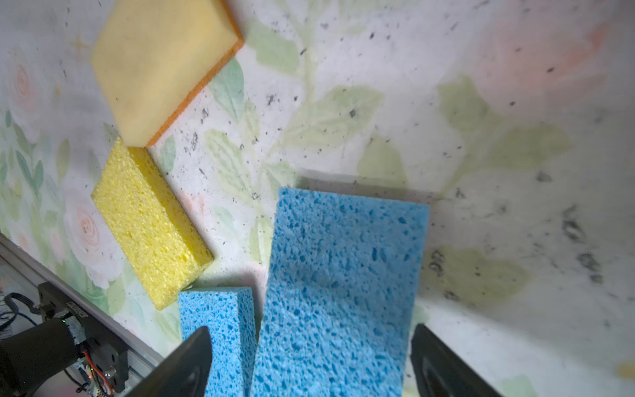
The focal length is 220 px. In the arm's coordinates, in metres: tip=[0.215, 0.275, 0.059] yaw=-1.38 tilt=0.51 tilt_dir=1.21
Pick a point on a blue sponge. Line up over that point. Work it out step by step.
Blue sponge: pixel (343, 275)
Where the gripper would land: (321, 316)
Gap right in the image ≈ 0.008 m
Gap up in the image ≈ 0.020 m
Image right, in the arm's axes = (cos(yaw), sin(yaw)) = (cos(-1.38), sin(-1.38)) = (0.190, -0.982)
Image up, in the arm's axes = (-sin(yaw), cos(yaw)) = (0.982, 0.190)
Move = gap right * image right + gap up * image up = 0.008 * (0.190, -0.982) + 0.020 * (0.982, 0.190) = (0.021, -0.004) m
New position = tip + move = (0.215, 0.275) + (0.021, -0.004) = (0.236, 0.271) m
Distance to move = sqrt(0.021^2 + (-0.004)^2) = 0.021 m
Lined up already (within 0.02 m)? 0.021 >= 0.02, so no
